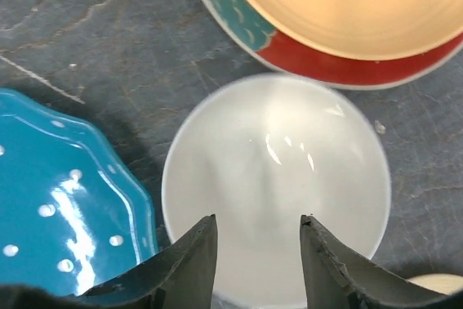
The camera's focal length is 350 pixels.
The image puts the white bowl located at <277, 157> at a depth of 0.201 metres.
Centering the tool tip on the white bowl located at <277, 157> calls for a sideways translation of 0.010 metres to the right.
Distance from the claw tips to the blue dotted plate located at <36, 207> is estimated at 0.154 metres.
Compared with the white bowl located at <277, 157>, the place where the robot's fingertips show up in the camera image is lower.
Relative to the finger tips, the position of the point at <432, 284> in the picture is lower.
